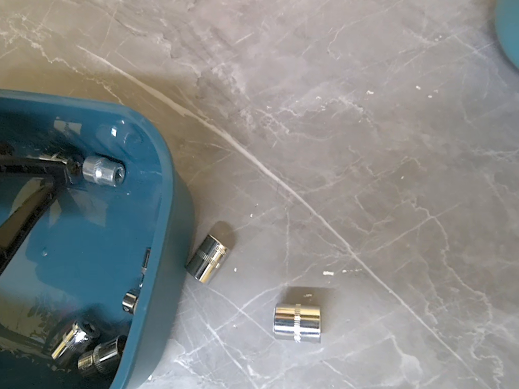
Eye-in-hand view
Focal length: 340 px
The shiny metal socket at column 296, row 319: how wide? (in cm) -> I'd say 2.5 centimeters.
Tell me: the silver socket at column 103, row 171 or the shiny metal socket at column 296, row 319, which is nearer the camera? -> I'd say the shiny metal socket.
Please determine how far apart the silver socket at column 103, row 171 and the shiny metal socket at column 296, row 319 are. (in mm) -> Just about 158 millimeters.
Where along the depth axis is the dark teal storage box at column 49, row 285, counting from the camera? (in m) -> The depth is 0.248 meters.
